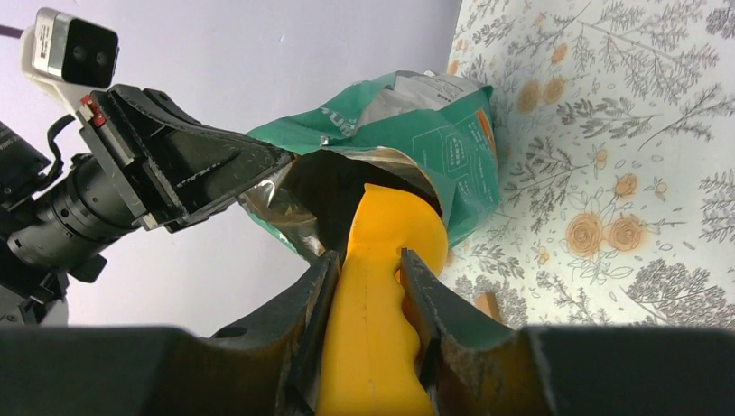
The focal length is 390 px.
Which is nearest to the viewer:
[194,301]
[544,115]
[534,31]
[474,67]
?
[544,115]

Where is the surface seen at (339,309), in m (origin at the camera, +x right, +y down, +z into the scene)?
(-0.008, 0.027, 0.104)

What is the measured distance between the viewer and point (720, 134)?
25.2cm

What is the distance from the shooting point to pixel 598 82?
1.159 ft

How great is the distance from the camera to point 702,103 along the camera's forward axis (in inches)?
10.44

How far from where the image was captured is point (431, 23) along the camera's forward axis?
28.81 inches

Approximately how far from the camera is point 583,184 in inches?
13.89

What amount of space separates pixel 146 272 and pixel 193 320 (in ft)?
0.415

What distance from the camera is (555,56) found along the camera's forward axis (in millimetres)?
412

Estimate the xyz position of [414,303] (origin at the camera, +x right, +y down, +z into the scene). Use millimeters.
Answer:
(11, 23, 95)

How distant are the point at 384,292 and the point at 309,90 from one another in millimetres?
647

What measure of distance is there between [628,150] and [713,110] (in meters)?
0.063

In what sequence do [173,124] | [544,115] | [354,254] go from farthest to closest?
[544,115] > [173,124] > [354,254]

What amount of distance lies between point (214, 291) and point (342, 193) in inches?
22.14

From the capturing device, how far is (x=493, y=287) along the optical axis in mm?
458

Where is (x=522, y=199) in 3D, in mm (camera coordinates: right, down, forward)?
(172, -9, 431)

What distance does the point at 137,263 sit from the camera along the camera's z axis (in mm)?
702

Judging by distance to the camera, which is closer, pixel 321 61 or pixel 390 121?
pixel 390 121

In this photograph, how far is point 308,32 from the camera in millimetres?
683

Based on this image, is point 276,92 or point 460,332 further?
point 276,92

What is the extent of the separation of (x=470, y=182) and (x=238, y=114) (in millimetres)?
483

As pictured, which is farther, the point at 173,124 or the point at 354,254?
the point at 173,124

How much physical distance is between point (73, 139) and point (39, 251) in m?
0.457
